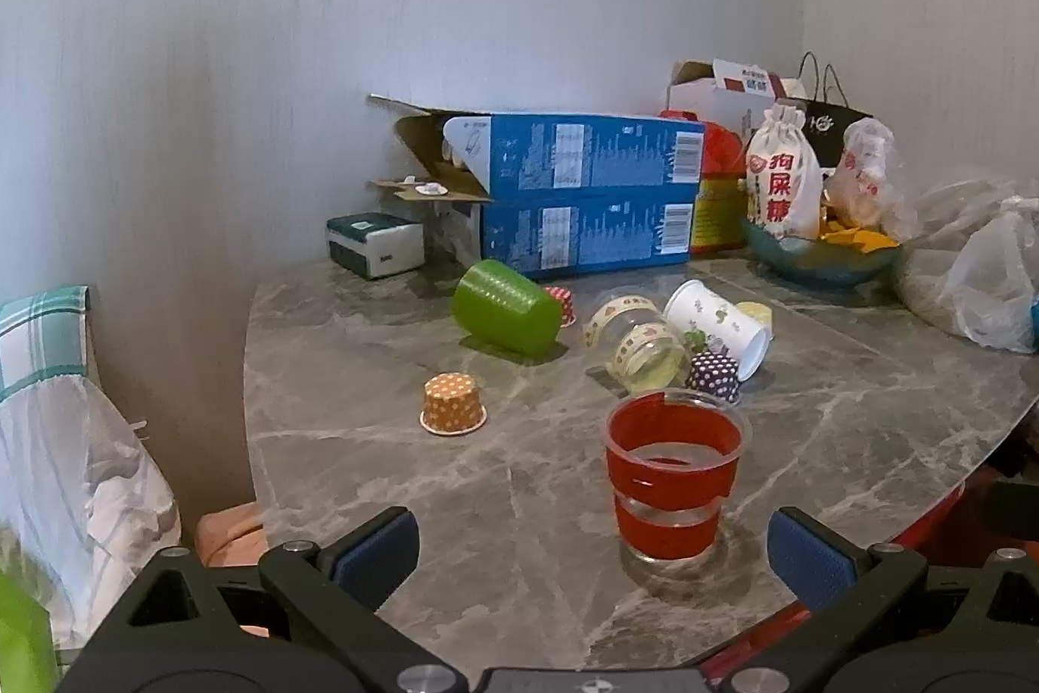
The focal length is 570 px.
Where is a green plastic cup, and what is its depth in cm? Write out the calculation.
Position in the image: (497, 306)
Endpoints: (459, 281), (554, 340)
Apparent size = sqrt((554 - 459)^2 + (340 - 281)^2) = 112 px
True size: about 9.9 cm
Distance = focal length * true size / apparent size = 570 * 9.9 / 112 = 50.4 cm
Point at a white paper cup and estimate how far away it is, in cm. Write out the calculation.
Position in the image: (695, 309)
Endpoints: (673, 294), (762, 360)
Apparent size = sqrt((762 - 673)^2 + (360 - 294)^2) = 111 px
True size: about 9.3 cm
Distance = focal length * true size / apparent size = 570 * 9.3 / 111 = 47.8 cm
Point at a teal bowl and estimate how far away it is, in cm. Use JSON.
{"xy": [804, 261], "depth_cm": 67.0}
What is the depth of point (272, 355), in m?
0.476
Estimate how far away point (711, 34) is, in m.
0.924
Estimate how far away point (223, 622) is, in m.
0.062
